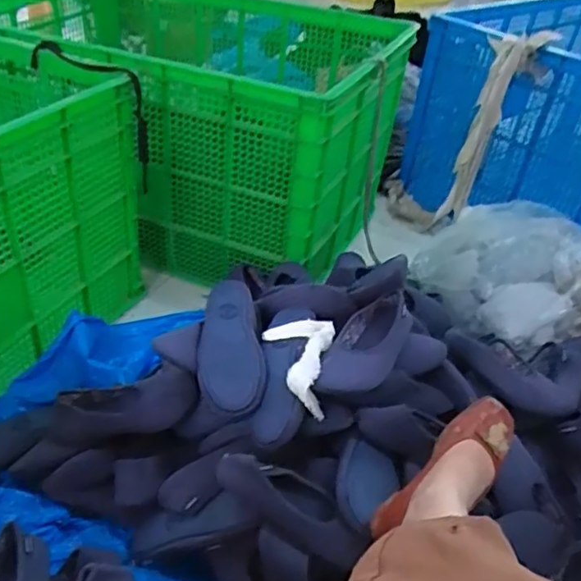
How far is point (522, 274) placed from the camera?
1430 mm

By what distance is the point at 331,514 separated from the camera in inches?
32.23

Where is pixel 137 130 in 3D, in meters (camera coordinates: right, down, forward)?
(-0.328, -0.339, 1.290)

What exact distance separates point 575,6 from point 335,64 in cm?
103.8

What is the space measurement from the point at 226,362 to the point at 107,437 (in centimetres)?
25.1

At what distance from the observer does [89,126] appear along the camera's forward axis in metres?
1.144

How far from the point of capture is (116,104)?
3.969 feet

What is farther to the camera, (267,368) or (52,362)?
(52,362)

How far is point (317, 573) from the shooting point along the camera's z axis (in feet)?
2.608

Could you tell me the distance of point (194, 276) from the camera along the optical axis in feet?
5.101

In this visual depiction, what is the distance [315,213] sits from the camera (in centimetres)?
138.2

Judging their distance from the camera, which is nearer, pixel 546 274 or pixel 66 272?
pixel 66 272

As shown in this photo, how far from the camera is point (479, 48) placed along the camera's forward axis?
1.905 m

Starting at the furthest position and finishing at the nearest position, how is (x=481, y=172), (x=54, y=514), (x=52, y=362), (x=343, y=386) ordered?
(x=481, y=172), (x=52, y=362), (x=54, y=514), (x=343, y=386)

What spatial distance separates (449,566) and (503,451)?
1.466 ft

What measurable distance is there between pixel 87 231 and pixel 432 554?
3.394ft

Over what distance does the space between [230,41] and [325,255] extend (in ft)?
3.511

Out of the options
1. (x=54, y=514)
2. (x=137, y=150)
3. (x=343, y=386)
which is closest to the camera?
(x=343, y=386)

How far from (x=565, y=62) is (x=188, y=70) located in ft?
3.252

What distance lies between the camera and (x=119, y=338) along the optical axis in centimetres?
135.1

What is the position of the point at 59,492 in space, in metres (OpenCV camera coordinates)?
(-0.390, 0.342, 0.956)

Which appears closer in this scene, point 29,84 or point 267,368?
point 267,368

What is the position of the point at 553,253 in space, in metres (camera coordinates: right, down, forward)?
(0.587, -0.077, 1.432)
